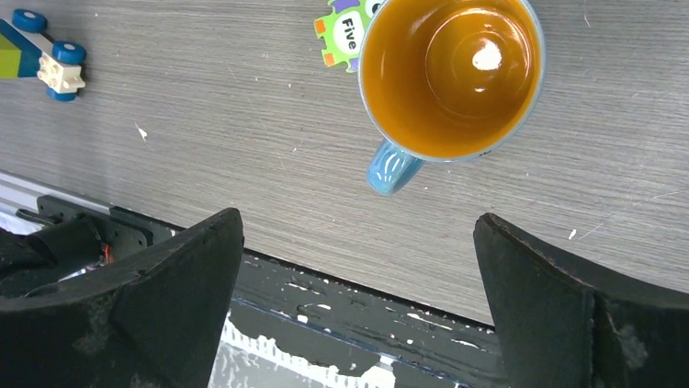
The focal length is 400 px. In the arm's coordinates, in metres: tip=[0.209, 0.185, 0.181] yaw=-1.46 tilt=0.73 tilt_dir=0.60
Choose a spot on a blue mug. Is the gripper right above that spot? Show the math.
Blue mug: at (452, 51)
Going straight down, the gripper lands at: (417, 171)
Gap right in the picture ≈ 0.000 m
Gap up in the picture ≈ 0.067 m
Picture right, in the arm's axes = (cos(yaw), sin(yaw)) = (cos(-1.46), sin(-1.46)) = (0.111, -0.994)
Picture up, in the arm's axes = (-sin(yaw), cos(yaw)) = (0.994, 0.111)
Move = gap right · picture right + gap up · picture up = 0.000 · (0.111, -0.994) + 0.067 · (0.994, 0.111) = (0.067, 0.007) m
Goal = tip + move = (0.209, 0.185) + (0.067, 0.007) = (0.276, 0.192) m
Distance to move = √(0.067² + 0.007²) = 0.067 m
Lined up (within 0.02 m)? 0.067 ≥ 0.02, so no
